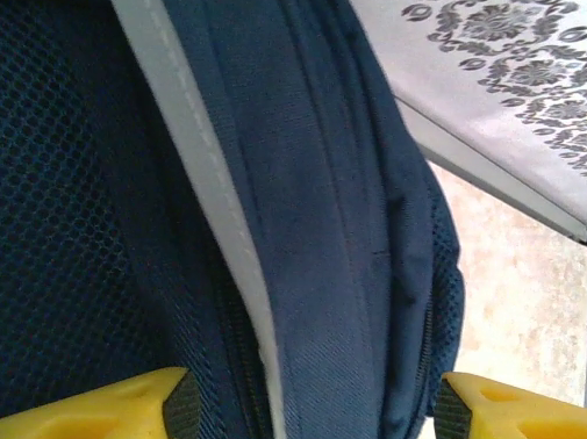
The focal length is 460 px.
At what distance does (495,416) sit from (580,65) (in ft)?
0.830

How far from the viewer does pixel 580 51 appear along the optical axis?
0.239m

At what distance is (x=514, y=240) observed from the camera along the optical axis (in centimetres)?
40.3

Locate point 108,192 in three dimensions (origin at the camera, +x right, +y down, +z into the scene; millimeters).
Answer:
(-38, -6, 96)

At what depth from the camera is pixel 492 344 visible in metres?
0.374

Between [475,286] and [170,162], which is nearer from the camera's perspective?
[170,162]

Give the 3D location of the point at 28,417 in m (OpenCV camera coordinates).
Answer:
(-0.041, 0.031, 0.071)

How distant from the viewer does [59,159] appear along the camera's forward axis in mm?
93

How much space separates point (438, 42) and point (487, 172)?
17.9cm

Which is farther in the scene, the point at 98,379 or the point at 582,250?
the point at 582,250

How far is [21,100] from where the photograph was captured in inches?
3.52

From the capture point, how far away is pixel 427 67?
278mm

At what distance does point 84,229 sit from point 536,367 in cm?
47.0

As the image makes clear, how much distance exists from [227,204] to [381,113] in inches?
3.11

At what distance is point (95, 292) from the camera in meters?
0.094

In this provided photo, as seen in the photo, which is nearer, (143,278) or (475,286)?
(143,278)

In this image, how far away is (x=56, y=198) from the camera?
0.301 ft
